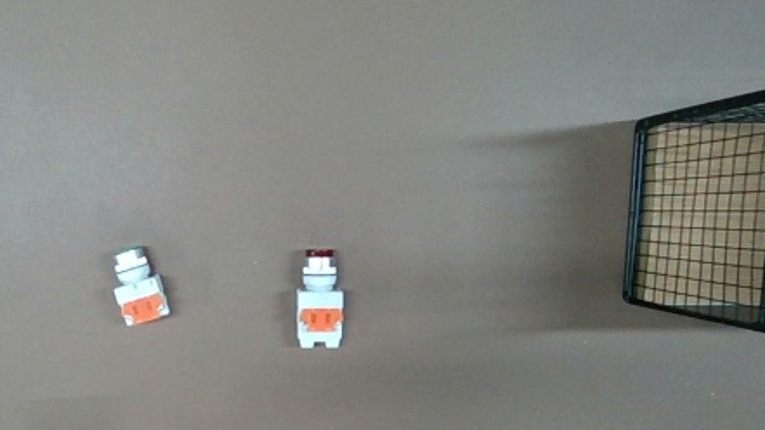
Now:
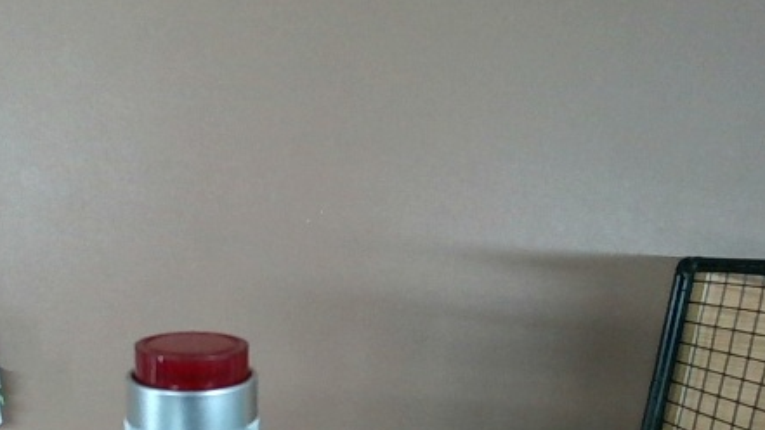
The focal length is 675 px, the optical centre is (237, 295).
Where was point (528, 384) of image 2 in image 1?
[536, 229]
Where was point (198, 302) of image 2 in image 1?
[291, 207]
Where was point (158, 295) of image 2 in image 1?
[263, 207]
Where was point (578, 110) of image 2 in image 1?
[544, 24]
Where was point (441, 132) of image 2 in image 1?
[446, 58]
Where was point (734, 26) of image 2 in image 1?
out of view
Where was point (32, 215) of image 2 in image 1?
[167, 165]
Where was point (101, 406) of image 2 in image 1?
[234, 291]
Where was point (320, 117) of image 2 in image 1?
[357, 62]
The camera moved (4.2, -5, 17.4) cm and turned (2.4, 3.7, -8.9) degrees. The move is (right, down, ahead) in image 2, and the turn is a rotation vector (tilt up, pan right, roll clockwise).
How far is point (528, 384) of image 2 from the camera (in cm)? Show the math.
Match in image 1: (536, 229)
Lens distortion: small
Without the rotation = (536, 229) rotated by (-2.4, -3.7, 8.9) degrees = (489, 301)
Parallax in y = 301 - 384 = -83 px
Pixels from centre = 301 - 295 = 6 px
Depth = (focal length * move down - pixels from centre * move ahead) / parallax = (675 * (-5) - 6 * 17.4) / (-83) = (-3375 - 104.4) / (-83) = -3479.4 / (-83) = 41.9 cm
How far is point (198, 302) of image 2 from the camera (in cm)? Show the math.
Match in image 1: (291, 207)
Lens distortion: small
Without the rotation = (291, 207) rotated by (-2.4, -3.7, 8.9) degrees = (258, 242)
Parallax in x = 258 - 198 = 60 px
Pixels from centre = 258 - 237 = 21 px
Depth = (focal length * move right - pixels from centre * move ahead) / parallax = (675 * 4.2 - 21 * 17.4) / 60 = (2835 - 365.4) / 60 = 2469.6 / 60 = 41.2 cm
